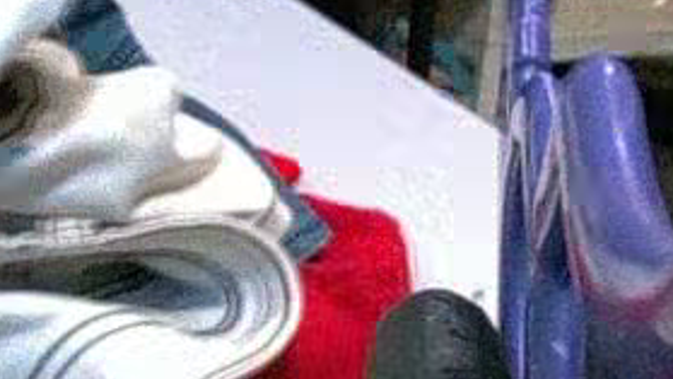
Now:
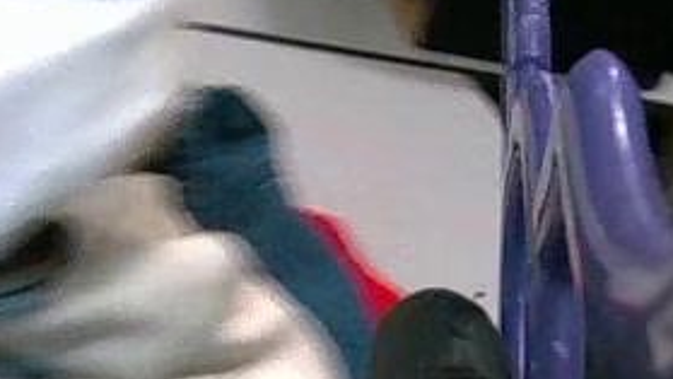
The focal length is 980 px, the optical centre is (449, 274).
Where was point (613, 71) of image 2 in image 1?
on the gripper
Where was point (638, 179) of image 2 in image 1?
on the gripper
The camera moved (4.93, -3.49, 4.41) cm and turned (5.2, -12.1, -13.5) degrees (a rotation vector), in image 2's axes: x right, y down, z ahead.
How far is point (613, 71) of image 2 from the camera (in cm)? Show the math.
Same point in image 1: it moves with the camera, so can't triangulate
Depth ≈ 7.8 cm
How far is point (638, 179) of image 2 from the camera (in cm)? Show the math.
Same point in image 1: it moves with the camera, so can't triangulate
Depth ≈ 6.8 cm
